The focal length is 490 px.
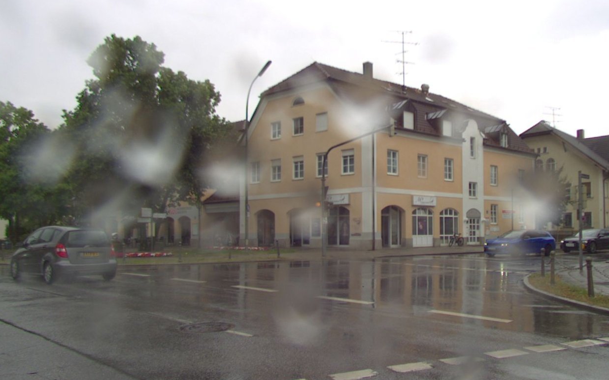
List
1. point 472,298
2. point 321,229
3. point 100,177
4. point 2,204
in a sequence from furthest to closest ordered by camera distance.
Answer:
1. point 2,204
2. point 472,298
3. point 321,229
4. point 100,177

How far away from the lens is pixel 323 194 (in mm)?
33792

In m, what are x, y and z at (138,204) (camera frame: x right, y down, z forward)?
(-10.26, 0.87, 31.65)

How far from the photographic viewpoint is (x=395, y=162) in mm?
33065

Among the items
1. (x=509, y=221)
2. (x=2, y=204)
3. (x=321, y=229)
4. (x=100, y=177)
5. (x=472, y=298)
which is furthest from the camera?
(x=2, y=204)

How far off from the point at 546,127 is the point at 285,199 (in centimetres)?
3724

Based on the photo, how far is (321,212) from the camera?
3388cm

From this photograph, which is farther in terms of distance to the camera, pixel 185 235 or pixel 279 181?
pixel 185 235

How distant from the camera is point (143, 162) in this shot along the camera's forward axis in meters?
28.9

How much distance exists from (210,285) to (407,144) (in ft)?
68.7

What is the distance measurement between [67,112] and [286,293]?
1854 cm

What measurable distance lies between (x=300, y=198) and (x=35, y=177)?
23431mm

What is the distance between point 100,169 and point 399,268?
1958 cm

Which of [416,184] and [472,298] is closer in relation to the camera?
[416,184]

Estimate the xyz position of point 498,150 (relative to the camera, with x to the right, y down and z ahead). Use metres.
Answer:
(16.27, -3.23, 40.05)

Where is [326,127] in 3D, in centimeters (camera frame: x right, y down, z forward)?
(159, -414, 3403)

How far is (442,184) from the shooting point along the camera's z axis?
1398 inches

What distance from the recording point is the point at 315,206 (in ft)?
112

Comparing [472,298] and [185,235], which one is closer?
[472,298]

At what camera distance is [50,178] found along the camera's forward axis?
4344 cm

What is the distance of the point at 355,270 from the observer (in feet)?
103

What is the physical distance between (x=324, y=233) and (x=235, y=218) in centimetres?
1355

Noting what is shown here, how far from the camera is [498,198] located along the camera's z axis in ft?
130
